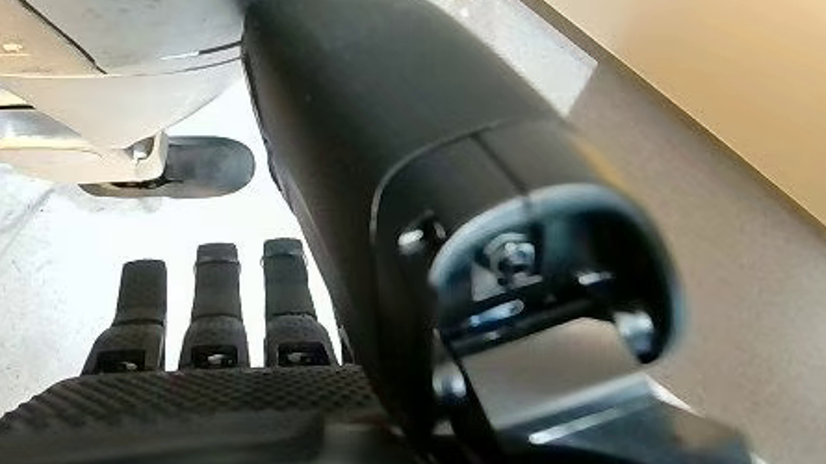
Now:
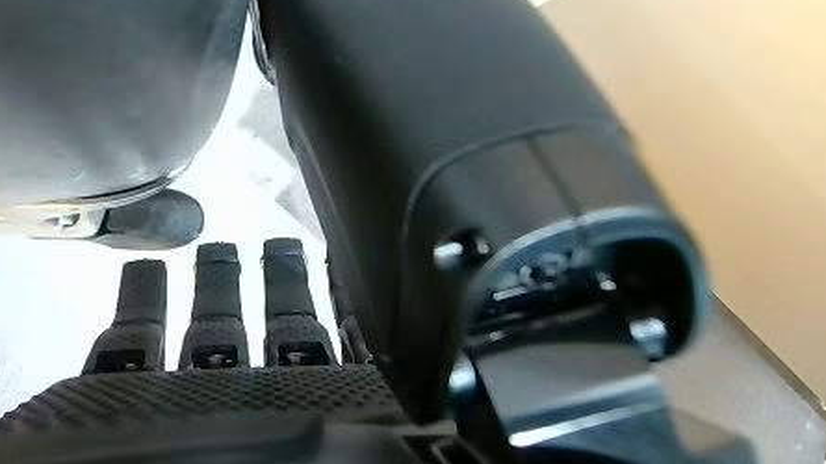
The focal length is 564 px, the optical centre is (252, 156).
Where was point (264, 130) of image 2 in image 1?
hidden
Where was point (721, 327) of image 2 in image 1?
[788, 224]
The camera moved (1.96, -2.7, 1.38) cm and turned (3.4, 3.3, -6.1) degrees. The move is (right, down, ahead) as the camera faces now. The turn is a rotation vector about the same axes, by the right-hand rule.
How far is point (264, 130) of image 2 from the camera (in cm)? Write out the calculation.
Same point in image 1: hidden, so can't triangulate
Depth by eye ~ 76.3 cm
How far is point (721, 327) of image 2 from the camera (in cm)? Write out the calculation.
Same point in image 1: (788, 224)
Lens distortion: small
Corrected for the turn = (788, 224) rotated by (-3.4, -3.3, 6.1) degrees = (724, 307)
Parallax in y = 307 - 327 = -20 px
Pixels from centre = 307 - 156 = 151 px
Depth = (focal length * move down - pixels from centre * move ahead) / parallax = (564 * (-2.7) - 151 * 1.38) / (-20) = (-1522.8 - 208.38) / (-20) = -1731.18 / (-20) = 86.6 cm
